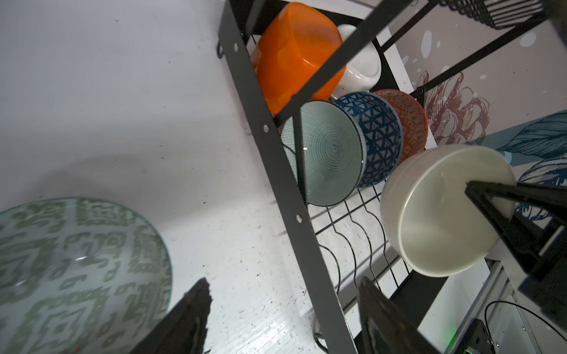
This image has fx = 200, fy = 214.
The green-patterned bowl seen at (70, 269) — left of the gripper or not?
yep
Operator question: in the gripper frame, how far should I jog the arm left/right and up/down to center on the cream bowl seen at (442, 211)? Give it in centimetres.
right 17.5cm, then down 4.4cm
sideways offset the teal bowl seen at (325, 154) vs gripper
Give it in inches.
right 2.0in
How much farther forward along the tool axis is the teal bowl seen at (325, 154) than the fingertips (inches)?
5.7in
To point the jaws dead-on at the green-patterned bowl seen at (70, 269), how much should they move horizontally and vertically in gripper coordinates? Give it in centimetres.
left 16.2cm, then down 4.3cm
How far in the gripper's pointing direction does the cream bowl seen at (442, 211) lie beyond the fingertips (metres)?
0.112m
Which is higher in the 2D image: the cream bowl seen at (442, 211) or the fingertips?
the cream bowl seen at (442, 211)
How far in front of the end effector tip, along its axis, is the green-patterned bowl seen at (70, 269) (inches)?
1.8in
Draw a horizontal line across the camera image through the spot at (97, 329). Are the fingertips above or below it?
above
